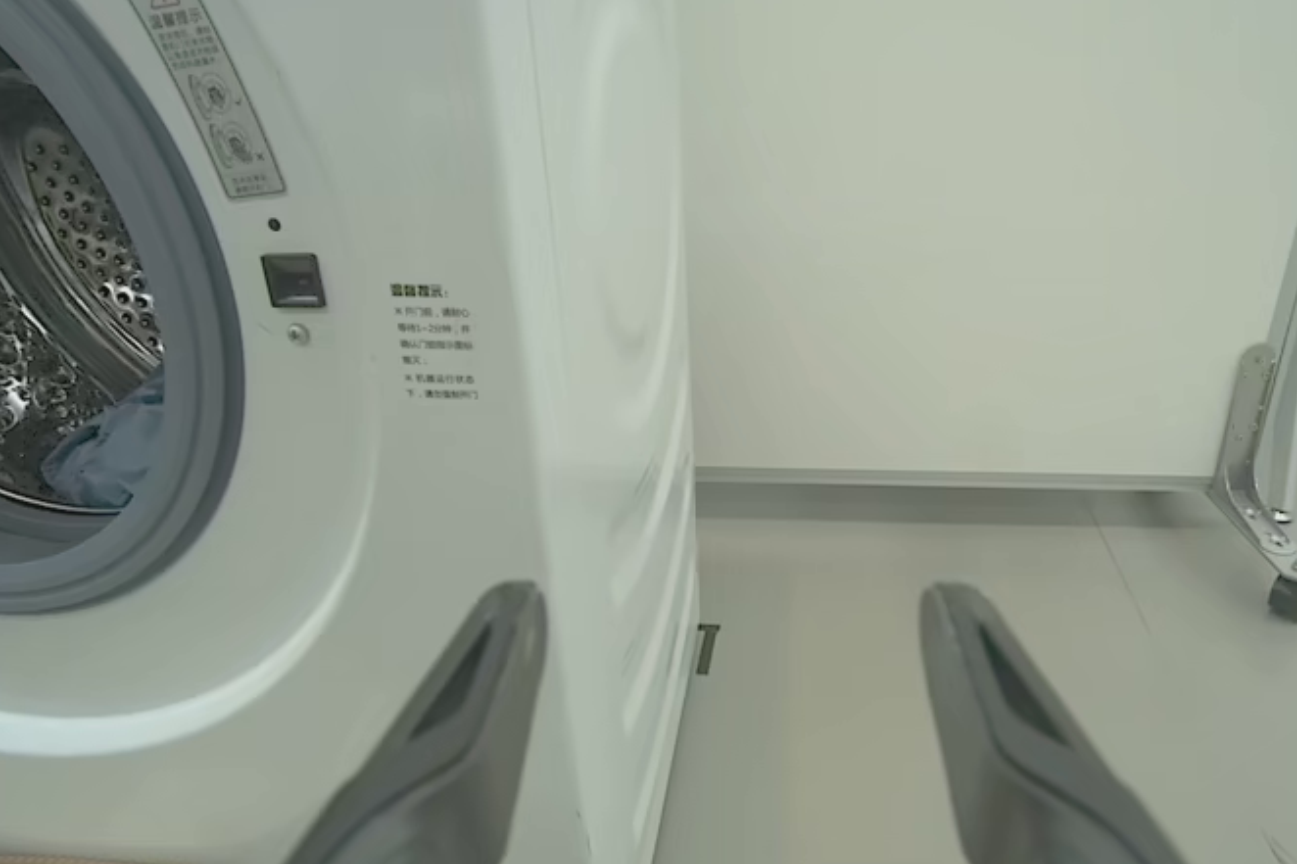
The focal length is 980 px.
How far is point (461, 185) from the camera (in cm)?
31.8
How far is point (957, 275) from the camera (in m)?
0.936
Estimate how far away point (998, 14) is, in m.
0.836
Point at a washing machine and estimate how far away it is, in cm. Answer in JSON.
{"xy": [63, 302], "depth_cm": 63.5}
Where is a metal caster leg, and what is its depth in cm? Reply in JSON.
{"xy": [1239, 502], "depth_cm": 99.0}
